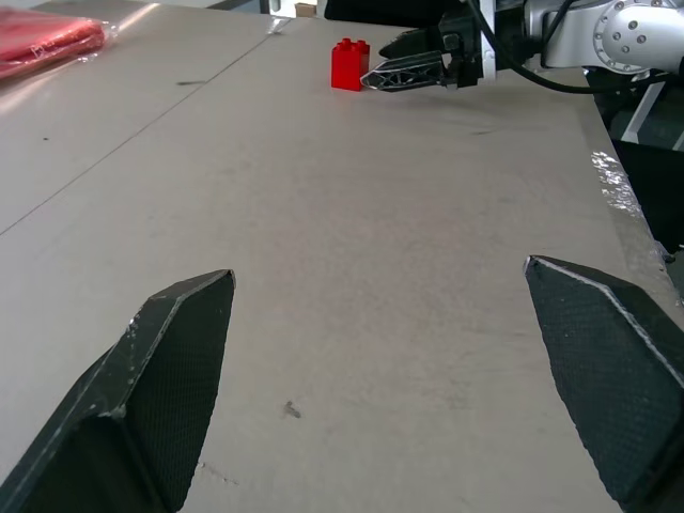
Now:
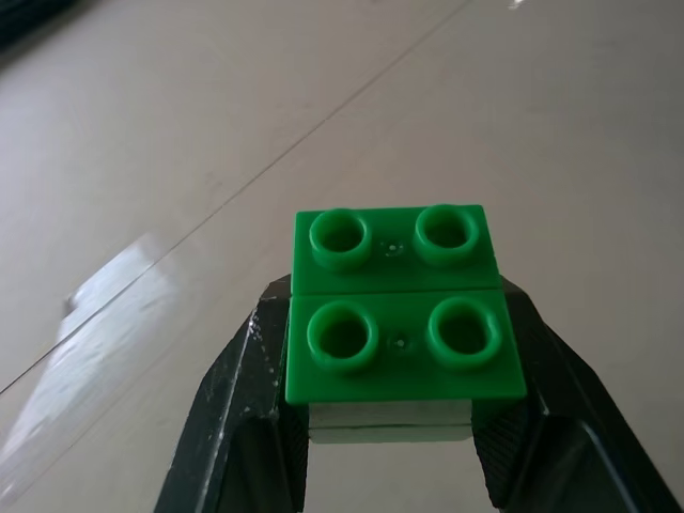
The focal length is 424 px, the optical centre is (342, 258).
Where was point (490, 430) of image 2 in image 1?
on the gripper
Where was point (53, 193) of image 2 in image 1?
out of view
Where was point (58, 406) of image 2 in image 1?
out of view
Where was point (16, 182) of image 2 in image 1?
out of view
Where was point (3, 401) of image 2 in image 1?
out of view
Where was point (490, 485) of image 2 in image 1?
on the gripper
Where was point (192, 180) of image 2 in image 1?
out of view
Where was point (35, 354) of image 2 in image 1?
out of view
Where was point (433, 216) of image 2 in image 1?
moved
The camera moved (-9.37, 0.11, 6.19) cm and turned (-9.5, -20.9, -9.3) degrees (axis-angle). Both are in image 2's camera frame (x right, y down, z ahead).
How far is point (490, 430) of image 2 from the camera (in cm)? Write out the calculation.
In image 1: it moves with the camera, so can't triangulate
Depth by eye ~ 7.1 cm
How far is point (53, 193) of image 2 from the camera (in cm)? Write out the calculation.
In image 1: out of view, so can't triangulate
Depth by eye ~ 24.4 cm
